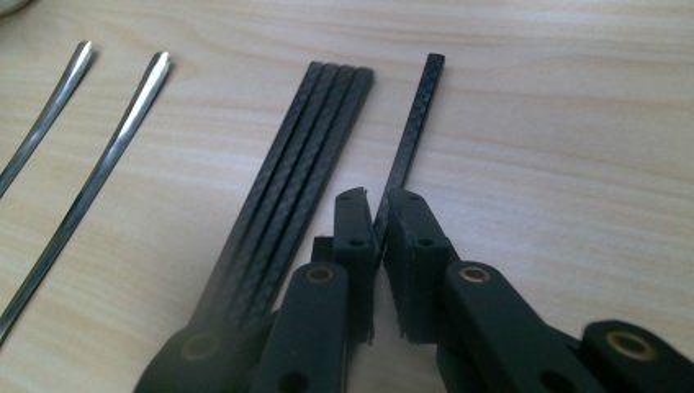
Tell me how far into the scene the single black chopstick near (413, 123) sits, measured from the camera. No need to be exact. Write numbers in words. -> Five inches.
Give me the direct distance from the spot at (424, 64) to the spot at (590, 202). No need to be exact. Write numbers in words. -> Three inches.
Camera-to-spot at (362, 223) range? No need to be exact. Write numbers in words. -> Three inches.
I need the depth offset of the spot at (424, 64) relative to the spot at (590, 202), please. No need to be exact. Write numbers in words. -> One inch.
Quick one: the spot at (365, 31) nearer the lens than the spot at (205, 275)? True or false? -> False.
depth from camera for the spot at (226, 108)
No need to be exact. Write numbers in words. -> Six inches.
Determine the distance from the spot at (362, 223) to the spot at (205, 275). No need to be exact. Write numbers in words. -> Three inches.
